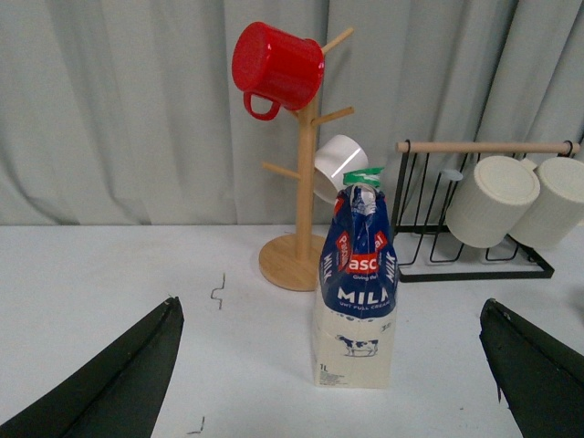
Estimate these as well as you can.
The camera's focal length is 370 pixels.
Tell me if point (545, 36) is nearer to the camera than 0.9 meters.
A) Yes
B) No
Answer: A
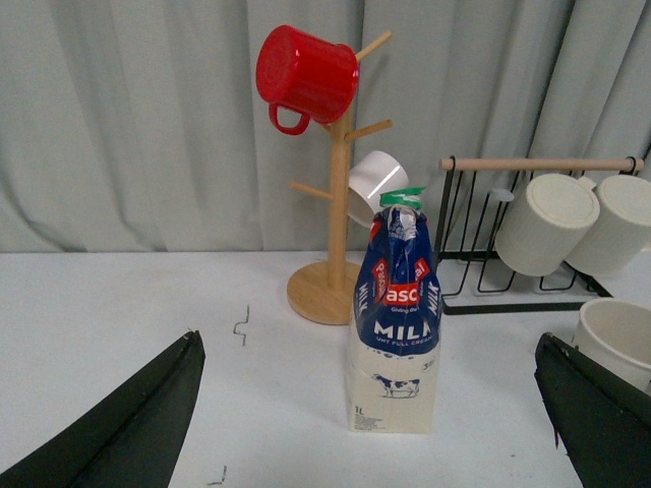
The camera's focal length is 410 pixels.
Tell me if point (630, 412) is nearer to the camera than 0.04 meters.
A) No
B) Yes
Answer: A
